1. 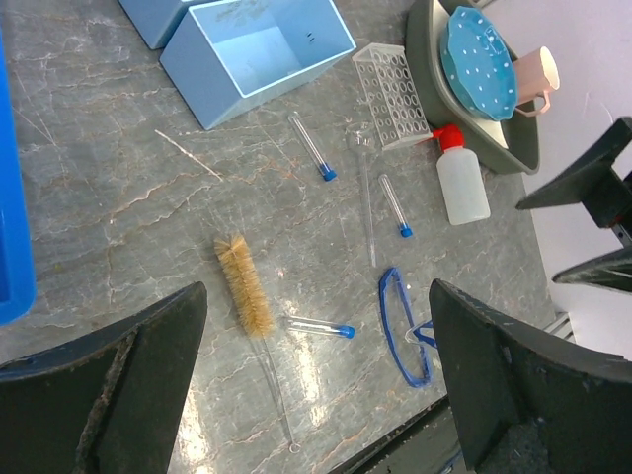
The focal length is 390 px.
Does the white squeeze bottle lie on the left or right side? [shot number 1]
right
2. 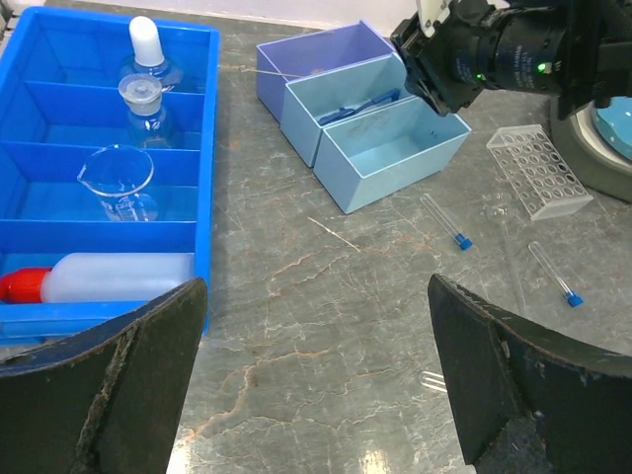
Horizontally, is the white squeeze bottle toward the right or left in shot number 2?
left
